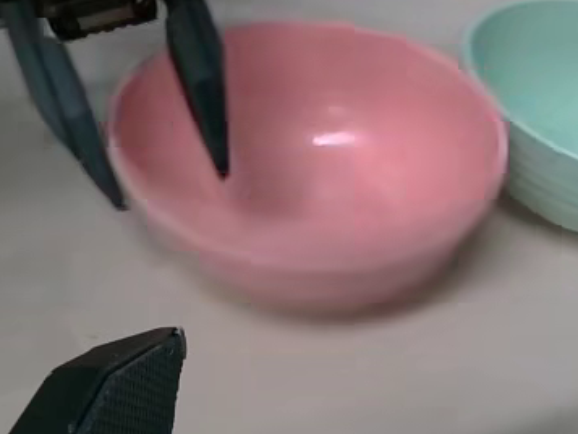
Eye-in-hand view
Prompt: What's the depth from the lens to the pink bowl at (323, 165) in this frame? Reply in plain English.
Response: Seen from the camera, the pink bowl at (323, 165) lies at a depth of 273 millimetres.

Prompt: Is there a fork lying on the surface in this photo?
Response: No, there is no fork on the surface.

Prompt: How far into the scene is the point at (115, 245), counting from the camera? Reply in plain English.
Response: From the viewpoint of this photo, the point at (115, 245) is 241 millimetres away.

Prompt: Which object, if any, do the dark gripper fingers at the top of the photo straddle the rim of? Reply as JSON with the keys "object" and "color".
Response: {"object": "bowl", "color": "pink"}

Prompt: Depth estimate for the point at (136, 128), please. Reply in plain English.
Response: The image puts the point at (136, 128) at a depth of 232 millimetres.

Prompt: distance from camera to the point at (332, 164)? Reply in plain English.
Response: The camera sees the point at (332, 164) at a depth of 274 millimetres.

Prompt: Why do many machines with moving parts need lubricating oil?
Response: Oil reduces friction between the moving parts, so they wear less and stay cooler.

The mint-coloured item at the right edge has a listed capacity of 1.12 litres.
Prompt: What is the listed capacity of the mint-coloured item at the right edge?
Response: 1.12 litres

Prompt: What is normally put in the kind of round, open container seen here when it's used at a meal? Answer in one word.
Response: Food

